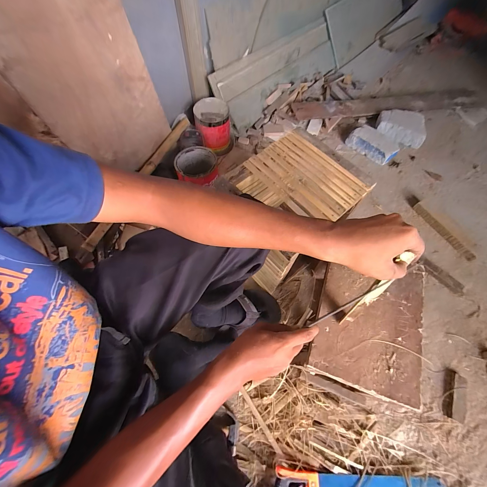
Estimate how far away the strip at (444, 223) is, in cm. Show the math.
Edges: (408, 192), (476, 258)
True size ≈ 35.6 cm
Size in pixels = √((476 − 408)² + (258 − 192)²) = 95 px
Focal length ≈ 230 px
Depth = focal length × true size ÷ size in pixels = 230 × 35.6 ÷ 95 = 86.2 cm
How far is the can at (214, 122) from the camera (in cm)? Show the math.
Edges: (209, 97), (217, 155)
True size ≈ 25.8 cm
Size in pixels = √((217 − 209)² + (155 − 97)²) = 59 px
Depth = focal length × true size ÷ size in pixels = 230 × 25.8 ÷ 59 = 100.6 cm
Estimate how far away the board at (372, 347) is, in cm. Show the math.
Edges: (415, 270), (415, 409)
True size ≈ 31.4 cm
Size in pixels = 409 − 270 = 139 px
Depth = focal length × true size ÷ size in pixels = 230 × 31.4 ÷ 139 = 52.0 cm
